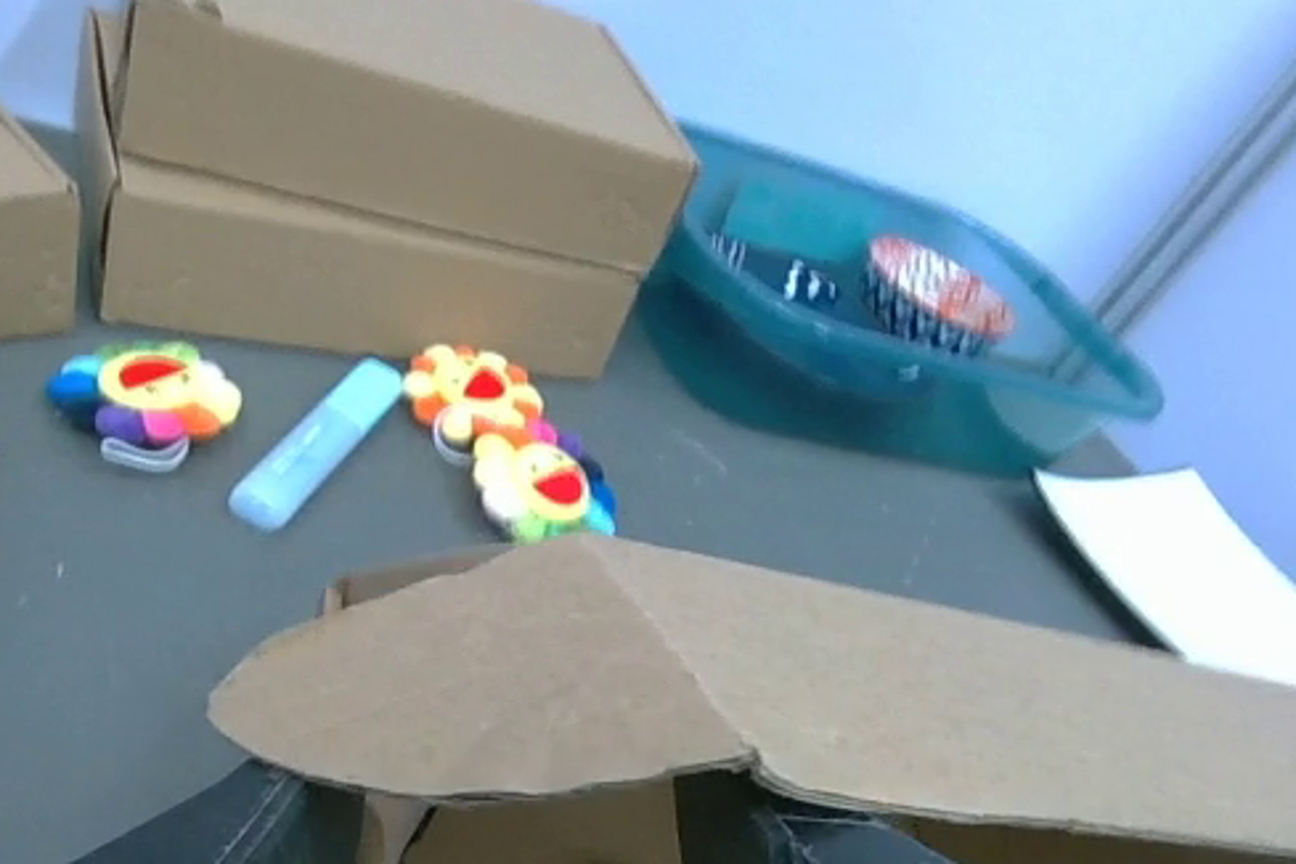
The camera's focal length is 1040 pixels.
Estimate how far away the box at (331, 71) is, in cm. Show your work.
True size ≈ 25.6 cm
Edges: (131, 24), (693, 157)
Size in the image = √((693 - 131)² + (157 - 24)²) = 578 px
Distance = focal length × true size / size in the image = 1040 × 25.6 / 578 = 46.1 cm
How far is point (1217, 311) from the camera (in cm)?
80.5
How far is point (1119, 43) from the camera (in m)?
0.71
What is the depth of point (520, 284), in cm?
50.8
